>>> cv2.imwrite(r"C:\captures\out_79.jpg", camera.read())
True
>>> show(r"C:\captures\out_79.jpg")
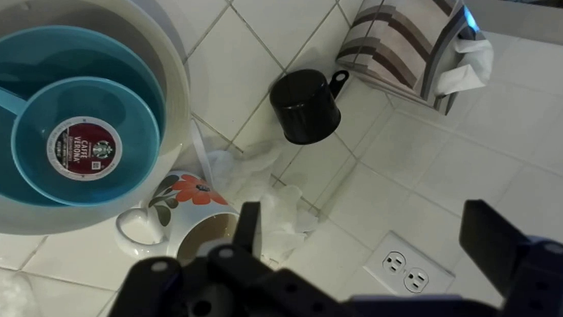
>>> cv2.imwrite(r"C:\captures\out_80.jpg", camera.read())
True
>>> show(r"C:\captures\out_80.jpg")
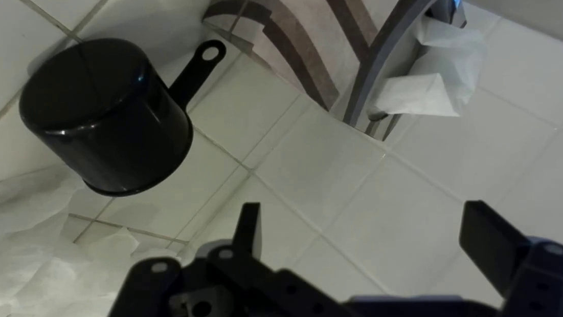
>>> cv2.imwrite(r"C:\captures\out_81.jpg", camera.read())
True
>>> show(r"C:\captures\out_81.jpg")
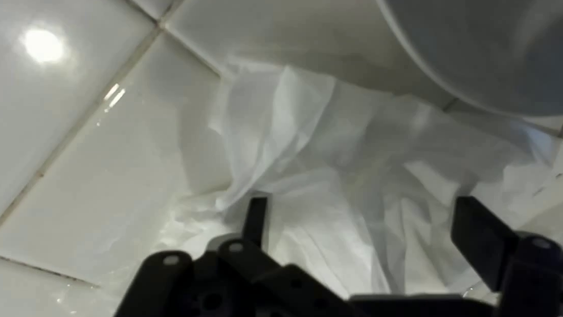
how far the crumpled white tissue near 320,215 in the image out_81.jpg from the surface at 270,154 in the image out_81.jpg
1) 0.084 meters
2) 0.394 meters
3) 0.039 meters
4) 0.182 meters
3
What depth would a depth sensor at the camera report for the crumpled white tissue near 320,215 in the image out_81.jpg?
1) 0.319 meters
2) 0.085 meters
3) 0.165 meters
3
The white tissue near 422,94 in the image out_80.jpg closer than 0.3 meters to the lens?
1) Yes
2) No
1
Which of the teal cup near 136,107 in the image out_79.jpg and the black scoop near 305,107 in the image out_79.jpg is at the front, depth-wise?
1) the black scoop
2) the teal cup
2
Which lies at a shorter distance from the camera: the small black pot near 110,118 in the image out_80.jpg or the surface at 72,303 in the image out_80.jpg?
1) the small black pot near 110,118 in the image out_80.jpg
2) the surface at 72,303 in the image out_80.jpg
1
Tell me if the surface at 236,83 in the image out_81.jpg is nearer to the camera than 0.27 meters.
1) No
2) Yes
2
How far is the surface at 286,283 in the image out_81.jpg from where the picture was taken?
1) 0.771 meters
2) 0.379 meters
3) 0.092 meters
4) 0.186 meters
3
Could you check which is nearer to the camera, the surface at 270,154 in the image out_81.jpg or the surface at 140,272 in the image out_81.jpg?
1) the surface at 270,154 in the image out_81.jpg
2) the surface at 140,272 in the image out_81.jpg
2
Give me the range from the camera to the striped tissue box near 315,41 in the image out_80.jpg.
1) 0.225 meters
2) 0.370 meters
1
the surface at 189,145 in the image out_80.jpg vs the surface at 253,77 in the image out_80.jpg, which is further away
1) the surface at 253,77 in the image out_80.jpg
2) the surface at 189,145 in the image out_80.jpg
1
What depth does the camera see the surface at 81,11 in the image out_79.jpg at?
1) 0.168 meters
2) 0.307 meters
2
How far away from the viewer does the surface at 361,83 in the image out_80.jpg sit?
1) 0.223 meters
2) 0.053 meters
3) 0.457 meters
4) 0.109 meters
1
